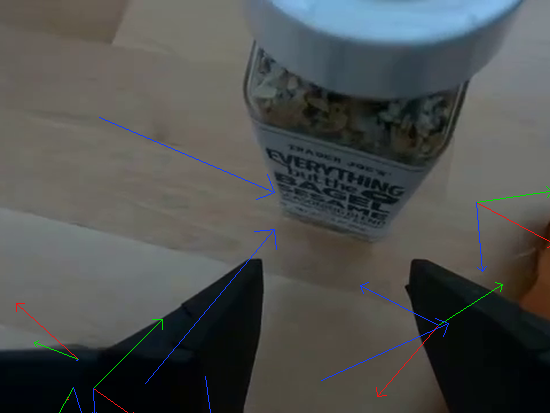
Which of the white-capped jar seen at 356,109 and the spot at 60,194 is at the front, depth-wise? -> the white-capped jar seen at 356,109
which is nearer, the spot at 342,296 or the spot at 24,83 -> the spot at 342,296
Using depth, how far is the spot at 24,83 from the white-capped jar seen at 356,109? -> 18.1 centimeters
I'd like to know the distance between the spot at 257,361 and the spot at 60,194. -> 10.9 centimeters
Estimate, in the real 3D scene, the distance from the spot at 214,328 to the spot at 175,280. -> 8.9 centimeters
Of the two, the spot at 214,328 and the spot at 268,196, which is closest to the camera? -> the spot at 214,328
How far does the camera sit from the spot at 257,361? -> 13.6 centimeters
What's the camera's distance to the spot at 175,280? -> 14.9 centimeters
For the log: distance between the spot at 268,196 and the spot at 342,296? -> 4.9 centimeters
